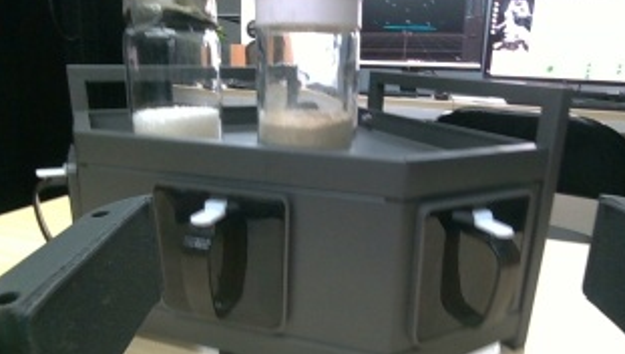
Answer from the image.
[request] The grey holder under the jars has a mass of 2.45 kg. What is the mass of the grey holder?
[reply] The grey holder has a mass of 2.45 kg.
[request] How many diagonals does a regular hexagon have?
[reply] Nine diagonals
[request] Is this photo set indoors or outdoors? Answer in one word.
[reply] Indoors
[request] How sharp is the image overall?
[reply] The image is rather soft and grainy, with little fine detail.
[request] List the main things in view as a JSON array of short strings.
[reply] ["glass jar with white grains", "glass jar with light brown grains", "grey angular holder with raised rails", "black handles with white tabs", "dark gripper fingers", "computer monitors"]
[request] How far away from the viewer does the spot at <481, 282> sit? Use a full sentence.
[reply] Measured from the camera, the spot at <481, 282> is 20.3 cm away.
